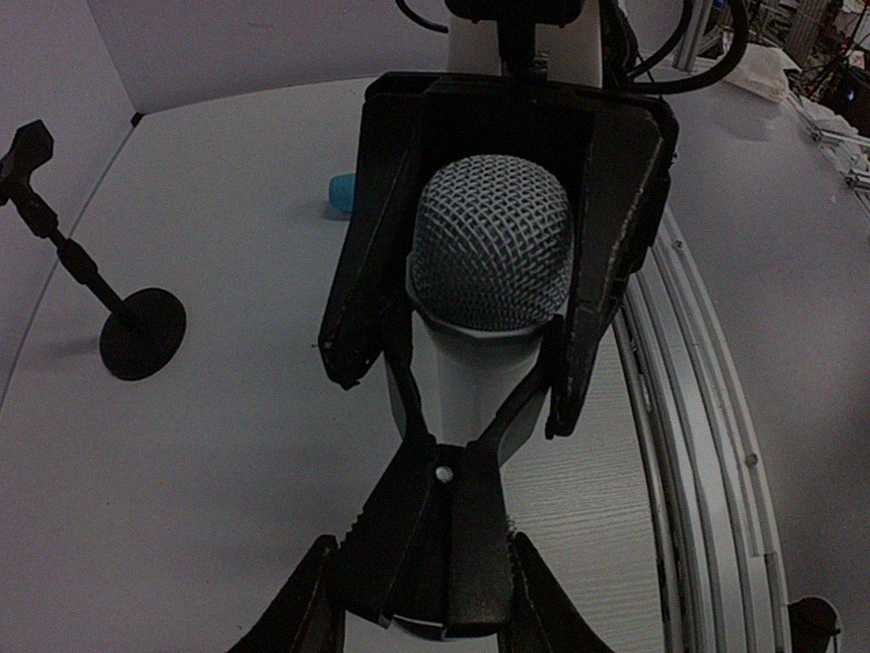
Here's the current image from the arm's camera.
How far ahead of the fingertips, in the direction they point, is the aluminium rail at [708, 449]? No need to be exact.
The aluminium rail at [708, 449] is 195 millimeters ahead.
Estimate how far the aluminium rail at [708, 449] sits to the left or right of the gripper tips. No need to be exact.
About 247 millimeters to the right, I think.
